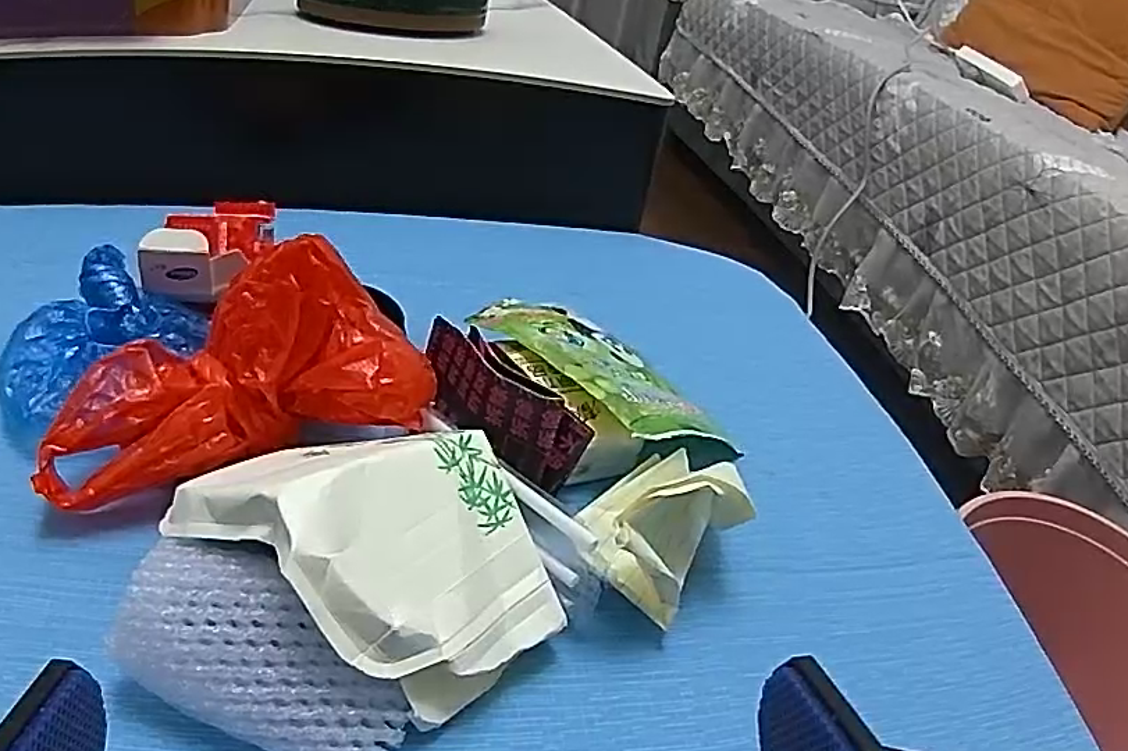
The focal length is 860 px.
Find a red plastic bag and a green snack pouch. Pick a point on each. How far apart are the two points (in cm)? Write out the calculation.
Red plastic bag: pixel (267, 369), depth ≈ 29.3 cm
Green snack pouch: pixel (602, 383), depth ≈ 34.7 cm
Gap across the image ≈ 12.7 cm
Depth gap = 34.7 − 29.3 = 5.4 cm
Total distance = √(gap across the image² + depth gap²) = √(12.7² + 5.4²) = 13.8 cm
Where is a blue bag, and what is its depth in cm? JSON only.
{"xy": [60, 356], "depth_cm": 32.3}
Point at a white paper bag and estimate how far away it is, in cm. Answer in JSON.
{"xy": [408, 550], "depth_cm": 24.5}
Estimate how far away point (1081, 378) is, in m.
0.68
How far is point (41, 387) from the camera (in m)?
0.32
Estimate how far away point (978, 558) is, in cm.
33.4
